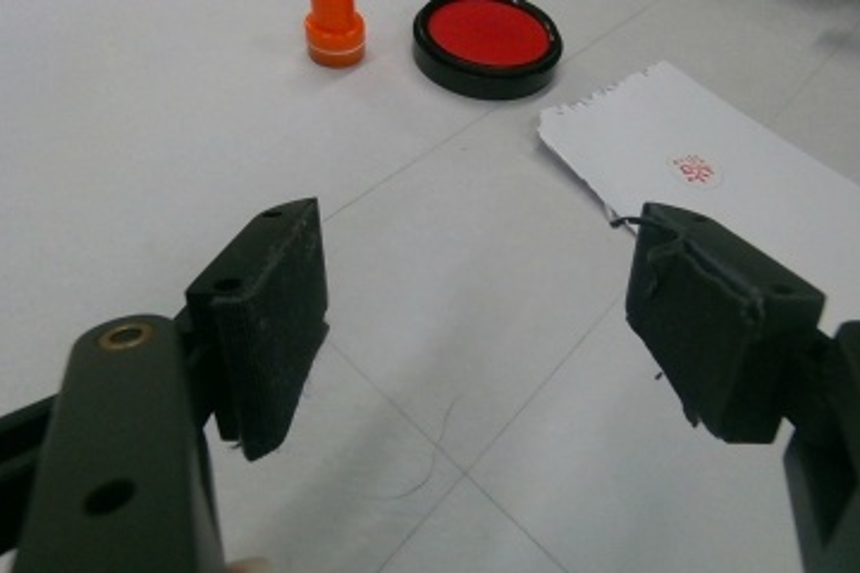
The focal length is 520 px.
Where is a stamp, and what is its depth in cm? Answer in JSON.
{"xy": [335, 29], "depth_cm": 21.7}
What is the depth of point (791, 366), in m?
0.079
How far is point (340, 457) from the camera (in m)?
0.136
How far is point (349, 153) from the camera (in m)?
0.198
